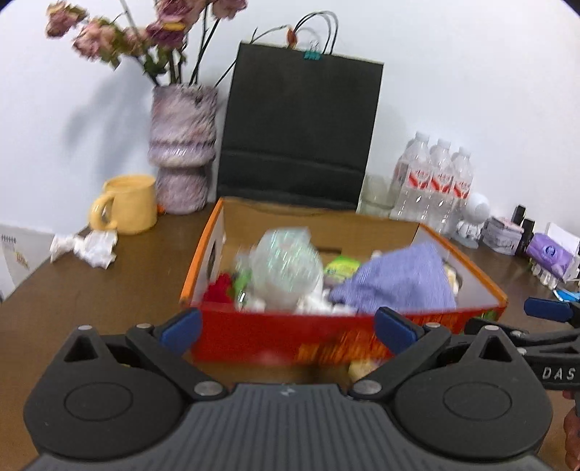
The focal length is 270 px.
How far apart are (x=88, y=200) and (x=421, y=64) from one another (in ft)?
2.92

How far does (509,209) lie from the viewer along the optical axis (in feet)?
2.02

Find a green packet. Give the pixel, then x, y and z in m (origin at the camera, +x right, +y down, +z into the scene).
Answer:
[340, 268], at (0.067, 0.033, 0.345)

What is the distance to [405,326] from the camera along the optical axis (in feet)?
0.35

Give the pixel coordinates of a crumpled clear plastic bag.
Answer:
[286,264]

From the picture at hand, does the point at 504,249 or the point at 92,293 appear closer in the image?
the point at 92,293

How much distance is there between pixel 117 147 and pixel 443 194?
0.77 meters

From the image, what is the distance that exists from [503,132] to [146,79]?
0.90 meters

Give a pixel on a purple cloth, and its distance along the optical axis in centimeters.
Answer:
[398,283], 26.6 centimeters

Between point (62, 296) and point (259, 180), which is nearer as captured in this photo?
point (62, 296)

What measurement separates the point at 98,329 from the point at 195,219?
0.30m

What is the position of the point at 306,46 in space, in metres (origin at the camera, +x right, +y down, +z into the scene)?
(0.036, -0.404, 0.450)

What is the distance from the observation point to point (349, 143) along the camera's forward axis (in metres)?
0.44

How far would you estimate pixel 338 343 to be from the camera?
0.682 ft

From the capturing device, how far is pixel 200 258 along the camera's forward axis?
0.763ft

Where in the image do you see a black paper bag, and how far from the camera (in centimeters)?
(297, 126), 43.0 centimeters

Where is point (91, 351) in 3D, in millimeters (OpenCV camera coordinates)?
(-69, 38, 70)

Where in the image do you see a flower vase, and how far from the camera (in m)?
[181, 148], 0.424 m

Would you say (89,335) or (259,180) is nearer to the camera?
(89,335)

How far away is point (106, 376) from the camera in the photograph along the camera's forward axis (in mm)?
53

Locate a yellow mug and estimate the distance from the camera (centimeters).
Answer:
(127,202), 36.8 centimeters

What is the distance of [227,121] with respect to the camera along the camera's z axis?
41.9cm

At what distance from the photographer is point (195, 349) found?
19.9 centimetres
